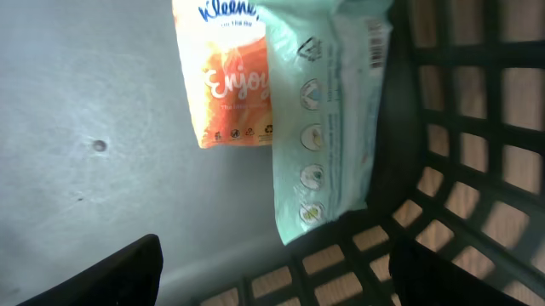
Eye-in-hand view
Is the gripper to the left of the red-orange packet at (x=220, y=28) in the image? True or false? Answer: False
Compute the lateral displacement of the pale green packet at (x=328, y=34) from the center of the fingertips. Give it in mm. No need to be exact. Answer: Right by 23 millimetres
How far forward, along the gripper's axis, is the pale green packet at (x=328, y=34) from the tips of the jaws, in mm? No need to be exact. Answer: 56 millimetres
Is the red-orange packet at (x=220, y=28) beyond where the jaws end up after a 30 millimetres advance along their pointing direction? True or false? Answer: True
